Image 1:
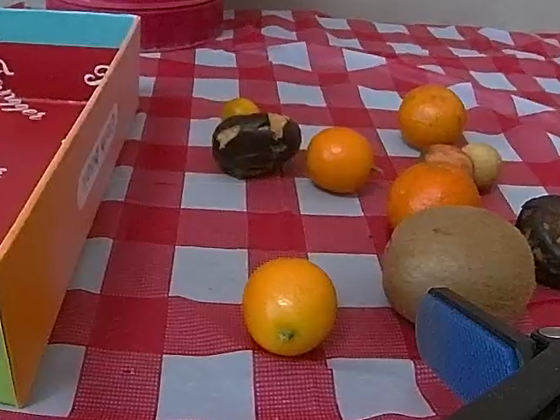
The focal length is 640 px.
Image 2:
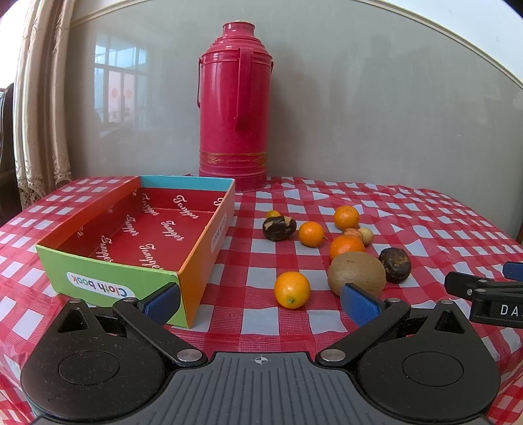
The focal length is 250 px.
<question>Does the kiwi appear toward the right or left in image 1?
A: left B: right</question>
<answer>B: right</answer>
